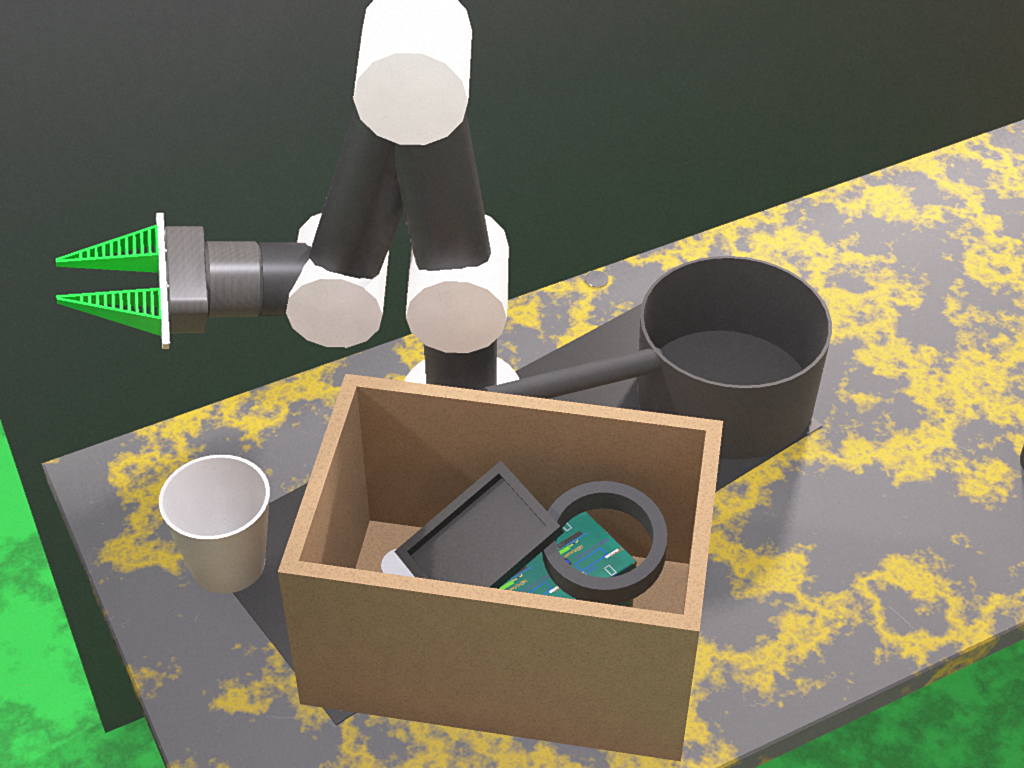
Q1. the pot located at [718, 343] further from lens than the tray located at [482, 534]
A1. Yes

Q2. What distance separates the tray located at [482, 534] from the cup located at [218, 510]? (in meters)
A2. Roughly 0.25 m in a straight line.

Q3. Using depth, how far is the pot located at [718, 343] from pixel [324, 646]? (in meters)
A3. That's roughly 0.53 m.

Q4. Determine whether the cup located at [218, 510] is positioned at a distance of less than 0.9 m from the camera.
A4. No

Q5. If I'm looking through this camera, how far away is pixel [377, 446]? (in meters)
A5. About 1.33 m.

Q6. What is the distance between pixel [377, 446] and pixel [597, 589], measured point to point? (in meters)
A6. 0.23 m or so.

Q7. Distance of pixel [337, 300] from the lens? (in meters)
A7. Looks like 1.39 m.

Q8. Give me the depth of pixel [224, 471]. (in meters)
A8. Maybe 1.34 m.

